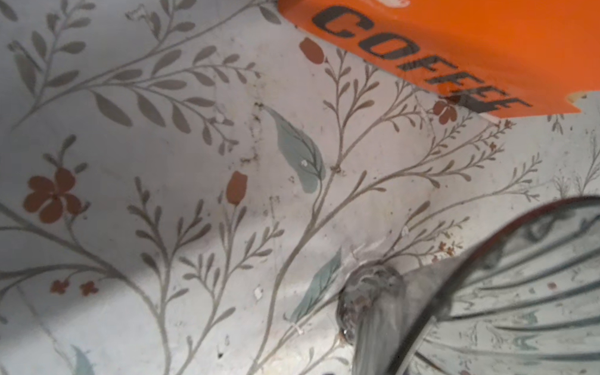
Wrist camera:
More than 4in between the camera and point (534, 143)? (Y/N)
Y
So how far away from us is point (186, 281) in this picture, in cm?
I'd say 13.3cm.
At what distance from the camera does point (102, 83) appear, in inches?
4.6in.
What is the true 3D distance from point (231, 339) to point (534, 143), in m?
Estimated: 0.161m.
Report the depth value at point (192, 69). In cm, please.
The camera is 12.5cm from point (192, 69).
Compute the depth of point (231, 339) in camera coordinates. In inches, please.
About 5.5in.
